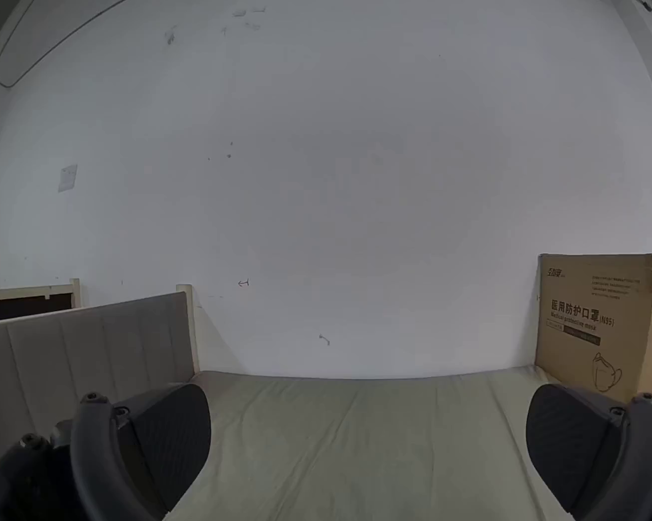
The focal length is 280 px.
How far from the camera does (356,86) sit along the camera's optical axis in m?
1.092

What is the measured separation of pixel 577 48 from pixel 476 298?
1656 millimetres

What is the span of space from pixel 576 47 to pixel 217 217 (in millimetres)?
2216

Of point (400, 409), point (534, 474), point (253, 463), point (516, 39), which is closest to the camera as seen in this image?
point (534, 474)

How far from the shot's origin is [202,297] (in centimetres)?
119.0

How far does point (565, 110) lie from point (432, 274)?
3.667ft

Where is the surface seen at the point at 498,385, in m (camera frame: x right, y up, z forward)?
(0.629, -0.480, 0.863)

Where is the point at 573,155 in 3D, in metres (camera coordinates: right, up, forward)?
(1.172, 0.515, 0.939)

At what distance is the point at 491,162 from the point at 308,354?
1.117 metres

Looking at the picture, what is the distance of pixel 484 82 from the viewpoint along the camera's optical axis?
3.293 ft

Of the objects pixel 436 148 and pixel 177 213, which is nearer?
pixel 436 148

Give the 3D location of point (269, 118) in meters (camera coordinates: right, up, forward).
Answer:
(-0.266, 0.623, 1.146)

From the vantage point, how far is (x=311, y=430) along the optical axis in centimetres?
71.7

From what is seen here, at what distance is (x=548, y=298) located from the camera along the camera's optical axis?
0.924 m

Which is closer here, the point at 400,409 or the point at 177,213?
the point at 400,409

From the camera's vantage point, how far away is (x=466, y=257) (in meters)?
1.039

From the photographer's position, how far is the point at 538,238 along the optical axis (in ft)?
3.246

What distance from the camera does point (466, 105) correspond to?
1.023 m

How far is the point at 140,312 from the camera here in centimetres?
84.1

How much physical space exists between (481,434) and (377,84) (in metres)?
1.360

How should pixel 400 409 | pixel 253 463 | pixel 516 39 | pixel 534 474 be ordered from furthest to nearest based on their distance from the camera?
pixel 516 39 → pixel 400 409 → pixel 253 463 → pixel 534 474

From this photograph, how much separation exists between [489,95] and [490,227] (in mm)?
635
